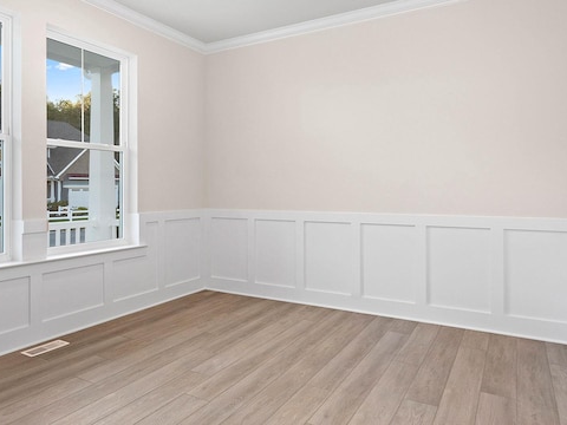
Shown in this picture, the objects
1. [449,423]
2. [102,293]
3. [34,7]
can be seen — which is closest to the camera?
[449,423]

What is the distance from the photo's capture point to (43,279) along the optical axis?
3219mm

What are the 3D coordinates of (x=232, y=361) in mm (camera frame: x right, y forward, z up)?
(-352, 2903, -1019)

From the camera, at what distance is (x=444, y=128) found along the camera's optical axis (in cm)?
374

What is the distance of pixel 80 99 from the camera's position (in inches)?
143

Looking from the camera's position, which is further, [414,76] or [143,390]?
[414,76]

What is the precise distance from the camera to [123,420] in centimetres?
213

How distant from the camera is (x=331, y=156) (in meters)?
4.24

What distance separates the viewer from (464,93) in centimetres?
365

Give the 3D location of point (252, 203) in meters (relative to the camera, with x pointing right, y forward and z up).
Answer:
(-0.35, 4.70, 0.10)

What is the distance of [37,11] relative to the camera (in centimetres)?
314

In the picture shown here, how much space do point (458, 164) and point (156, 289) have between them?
3.08m

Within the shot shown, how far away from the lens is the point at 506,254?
3560mm

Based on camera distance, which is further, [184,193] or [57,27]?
[184,193]

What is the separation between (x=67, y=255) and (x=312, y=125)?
2.56 m

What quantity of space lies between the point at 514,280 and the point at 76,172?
376cm

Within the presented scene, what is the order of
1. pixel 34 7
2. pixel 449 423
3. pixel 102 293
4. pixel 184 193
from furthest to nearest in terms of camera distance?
pixel 184 193 > pixel 102 293 > pixel 34 7 > pixel 449 423

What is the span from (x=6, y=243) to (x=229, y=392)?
2.00 meters

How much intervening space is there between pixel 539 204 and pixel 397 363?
1.73 metres

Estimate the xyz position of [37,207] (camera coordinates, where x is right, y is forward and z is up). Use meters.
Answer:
(-1.88, 3.19, 0.04)

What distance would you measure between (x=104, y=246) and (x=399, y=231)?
271 centimetres

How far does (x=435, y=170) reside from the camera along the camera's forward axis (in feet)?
12.4

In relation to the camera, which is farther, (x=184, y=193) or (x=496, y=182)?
(x=184, y=193)
